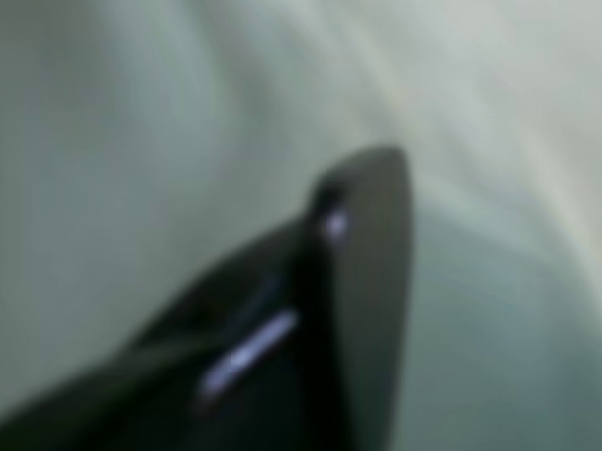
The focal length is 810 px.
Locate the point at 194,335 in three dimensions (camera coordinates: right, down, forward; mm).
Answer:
(-10, 11, 87)

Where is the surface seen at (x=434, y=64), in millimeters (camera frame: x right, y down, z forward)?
(34, -41, 208)

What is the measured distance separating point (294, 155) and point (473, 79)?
5.2 centimetres

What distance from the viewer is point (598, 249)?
202 mm

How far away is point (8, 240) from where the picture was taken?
0.591ft

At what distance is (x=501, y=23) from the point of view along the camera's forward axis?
0.215 m

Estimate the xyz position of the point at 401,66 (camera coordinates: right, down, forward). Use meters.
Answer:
(0.026, -0.040, 0.206)

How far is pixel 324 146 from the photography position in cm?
19.6

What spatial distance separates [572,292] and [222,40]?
0.103 metres

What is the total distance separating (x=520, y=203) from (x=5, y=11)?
0.396ft

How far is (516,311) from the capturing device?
0.193 metres

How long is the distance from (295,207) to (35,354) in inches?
2.31

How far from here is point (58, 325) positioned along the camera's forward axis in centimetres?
17.7

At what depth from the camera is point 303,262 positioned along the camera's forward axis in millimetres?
95

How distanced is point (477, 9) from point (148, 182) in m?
0.096

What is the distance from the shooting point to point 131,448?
0.073 meters

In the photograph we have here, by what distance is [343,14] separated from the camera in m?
0.208
